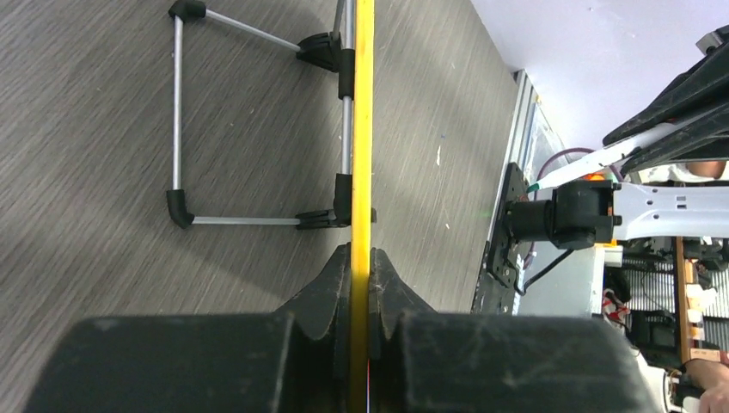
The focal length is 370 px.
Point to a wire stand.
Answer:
(175, 120)

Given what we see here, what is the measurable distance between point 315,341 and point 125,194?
0.751ft

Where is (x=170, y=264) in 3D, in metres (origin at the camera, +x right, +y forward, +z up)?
(-0.124, 0.237, -0.036)

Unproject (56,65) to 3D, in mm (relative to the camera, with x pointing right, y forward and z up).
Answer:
(-171, 204, 80)

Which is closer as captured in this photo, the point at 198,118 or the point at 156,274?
the point at 156,274

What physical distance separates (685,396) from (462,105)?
99.3 centimetres

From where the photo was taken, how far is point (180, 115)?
24.9 cm

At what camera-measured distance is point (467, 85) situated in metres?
0.54

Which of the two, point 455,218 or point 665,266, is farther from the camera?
point 665,266

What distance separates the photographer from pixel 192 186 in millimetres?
251

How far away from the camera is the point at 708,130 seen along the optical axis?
0.18 metres

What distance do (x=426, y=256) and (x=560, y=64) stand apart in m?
0.49

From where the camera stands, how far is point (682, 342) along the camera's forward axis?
230.5cm

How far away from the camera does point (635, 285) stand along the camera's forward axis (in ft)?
11.34

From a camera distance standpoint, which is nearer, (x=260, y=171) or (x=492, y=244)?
(x=260, y=171)

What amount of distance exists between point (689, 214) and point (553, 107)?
1.308 feet

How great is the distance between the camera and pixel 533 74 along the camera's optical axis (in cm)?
71.0

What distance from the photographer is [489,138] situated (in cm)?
57.7
